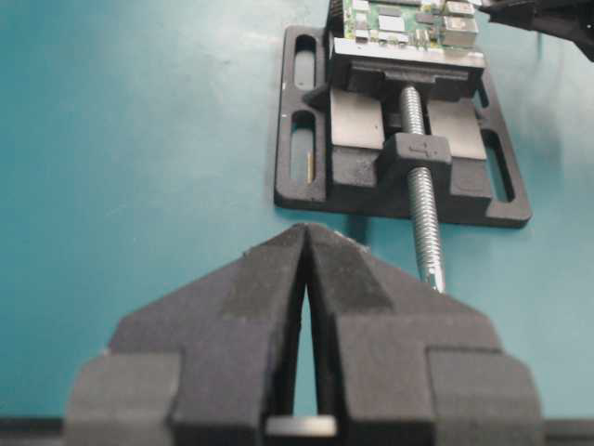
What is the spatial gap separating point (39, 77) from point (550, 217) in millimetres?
370

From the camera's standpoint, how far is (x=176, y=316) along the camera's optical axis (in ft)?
0.284

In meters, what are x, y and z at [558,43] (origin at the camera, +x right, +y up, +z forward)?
(0.247, 0.160, 0.534)

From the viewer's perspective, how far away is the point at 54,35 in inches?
18.08

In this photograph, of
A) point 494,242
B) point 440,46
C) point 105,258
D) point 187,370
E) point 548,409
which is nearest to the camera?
point 187,370

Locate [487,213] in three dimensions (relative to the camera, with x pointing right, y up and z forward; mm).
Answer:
(128, 4, 374)

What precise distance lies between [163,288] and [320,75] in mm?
216

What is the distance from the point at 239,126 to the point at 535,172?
212 millimetres

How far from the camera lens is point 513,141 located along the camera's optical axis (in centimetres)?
43.8

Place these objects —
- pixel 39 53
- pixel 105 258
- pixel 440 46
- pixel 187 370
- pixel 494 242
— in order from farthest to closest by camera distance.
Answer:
pixel 39 53 > pixel 440 46 > pixel 494 242 > pixel 105 258 > pixel 187 370

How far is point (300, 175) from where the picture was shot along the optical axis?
39.1cm

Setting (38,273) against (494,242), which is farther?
(494,242)

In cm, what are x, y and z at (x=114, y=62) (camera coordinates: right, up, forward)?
(-13.0, 11.8, 44.6)

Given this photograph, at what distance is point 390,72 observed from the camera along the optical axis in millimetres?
391

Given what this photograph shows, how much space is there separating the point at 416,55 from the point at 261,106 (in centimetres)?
11.5

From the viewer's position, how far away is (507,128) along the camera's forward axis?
1.409 feet

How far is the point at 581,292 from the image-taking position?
0.355 m

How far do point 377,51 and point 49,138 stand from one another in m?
0.224

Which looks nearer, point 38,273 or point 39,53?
point 38,273

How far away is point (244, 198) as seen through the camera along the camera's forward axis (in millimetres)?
374

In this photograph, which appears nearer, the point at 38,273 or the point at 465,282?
the point at 38,273

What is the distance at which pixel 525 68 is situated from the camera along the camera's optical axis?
1.649 ft

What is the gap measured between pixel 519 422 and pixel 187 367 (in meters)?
0.040
